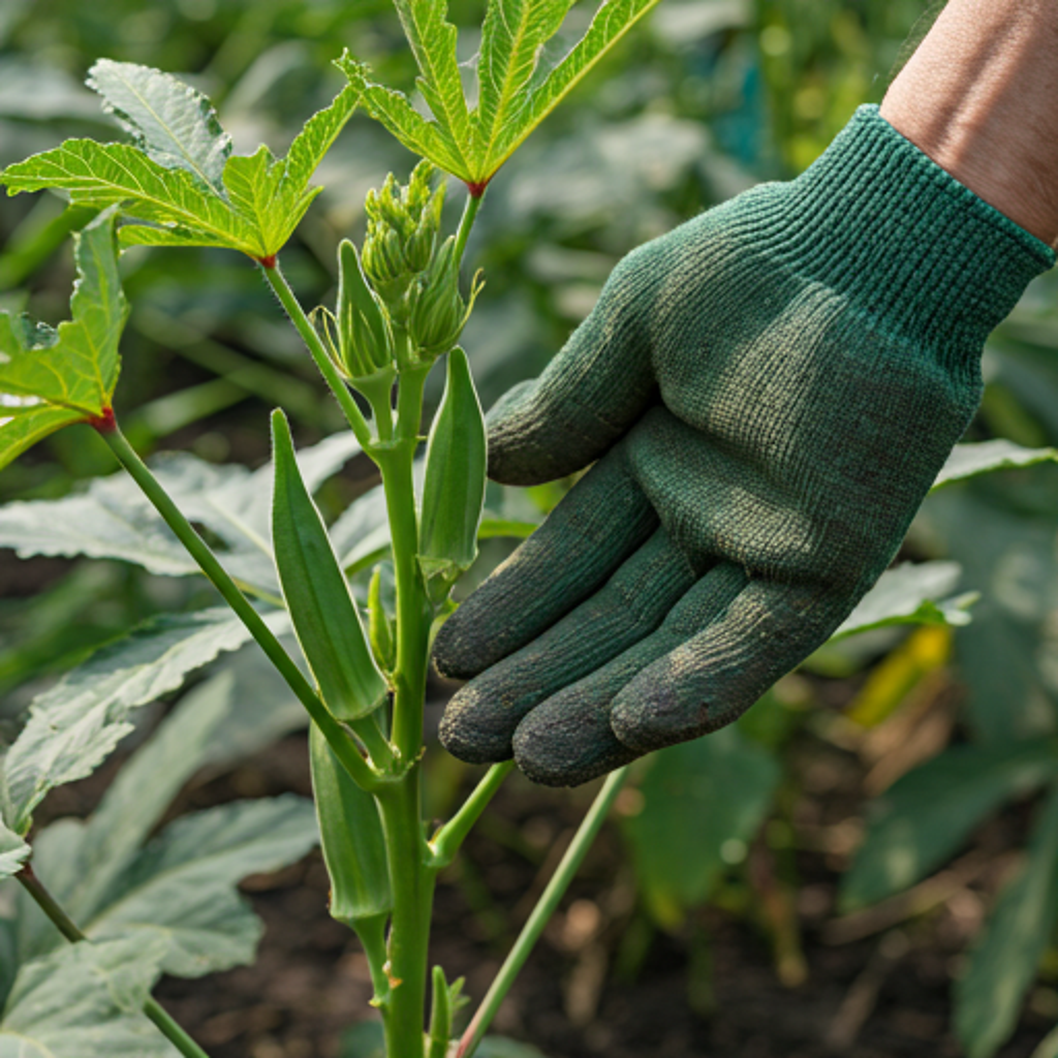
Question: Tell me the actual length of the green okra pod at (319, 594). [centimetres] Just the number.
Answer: 8.6

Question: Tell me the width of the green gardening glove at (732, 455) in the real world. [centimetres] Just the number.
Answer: 11.2

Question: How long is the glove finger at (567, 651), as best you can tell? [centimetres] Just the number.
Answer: 8.8

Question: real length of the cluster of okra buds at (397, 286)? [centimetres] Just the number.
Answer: 6.0

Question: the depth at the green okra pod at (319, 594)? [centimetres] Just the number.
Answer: 50.6

